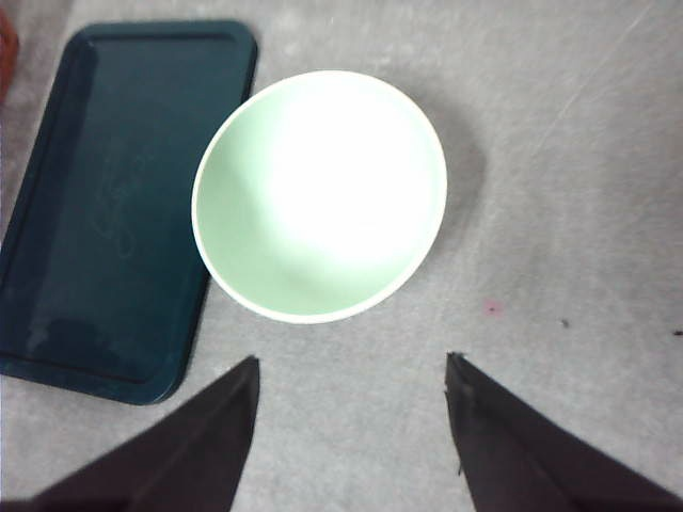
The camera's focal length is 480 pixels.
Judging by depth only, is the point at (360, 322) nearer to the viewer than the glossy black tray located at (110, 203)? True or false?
True.
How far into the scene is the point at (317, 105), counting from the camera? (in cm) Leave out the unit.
28.3
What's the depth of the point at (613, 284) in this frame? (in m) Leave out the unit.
0.256
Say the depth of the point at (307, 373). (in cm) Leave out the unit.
28.3
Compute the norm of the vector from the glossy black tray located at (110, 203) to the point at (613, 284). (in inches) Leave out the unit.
12.6
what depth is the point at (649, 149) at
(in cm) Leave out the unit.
26.7
